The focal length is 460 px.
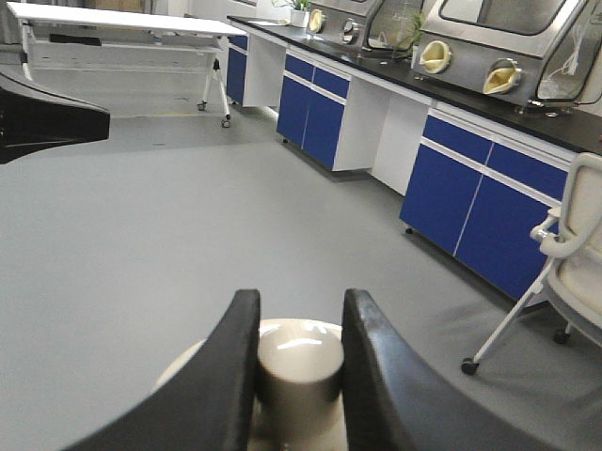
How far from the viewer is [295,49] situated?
317.2 cm

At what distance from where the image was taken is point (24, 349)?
145.8 cm

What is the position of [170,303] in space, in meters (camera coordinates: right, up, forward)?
(-0.470, -0.345, 1.750)

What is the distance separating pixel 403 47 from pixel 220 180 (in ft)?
4.840

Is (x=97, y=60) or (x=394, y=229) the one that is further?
(x=97, y=60)

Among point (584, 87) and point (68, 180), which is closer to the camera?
point (584, 87)

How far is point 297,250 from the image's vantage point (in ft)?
7.247

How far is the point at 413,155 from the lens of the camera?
9.180 ft

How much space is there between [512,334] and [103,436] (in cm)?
207.2

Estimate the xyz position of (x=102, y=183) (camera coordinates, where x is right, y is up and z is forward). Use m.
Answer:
(-1.056, 0.149, 2.553)

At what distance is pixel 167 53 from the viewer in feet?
11.542

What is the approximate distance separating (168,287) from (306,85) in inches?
71.65

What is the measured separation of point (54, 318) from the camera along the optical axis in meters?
1.595

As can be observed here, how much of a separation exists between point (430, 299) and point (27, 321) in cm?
153.2

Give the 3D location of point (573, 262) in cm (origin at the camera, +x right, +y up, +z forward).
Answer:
(78.6, -14.7, 133.0)

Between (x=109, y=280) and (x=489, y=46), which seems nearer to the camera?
(x=109, y=280)

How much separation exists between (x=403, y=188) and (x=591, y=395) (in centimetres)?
154.6

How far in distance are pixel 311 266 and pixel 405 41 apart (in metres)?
1.759

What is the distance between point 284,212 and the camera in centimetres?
255.1

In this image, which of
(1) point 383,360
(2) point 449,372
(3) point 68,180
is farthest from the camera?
(3) point 68,180

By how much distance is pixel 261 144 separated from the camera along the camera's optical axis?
351.9 cm

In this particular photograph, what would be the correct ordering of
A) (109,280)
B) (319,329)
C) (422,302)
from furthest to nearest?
1. (422,302)
2. (109,280)
3. (319,329)

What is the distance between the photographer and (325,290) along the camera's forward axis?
1950 millimetres
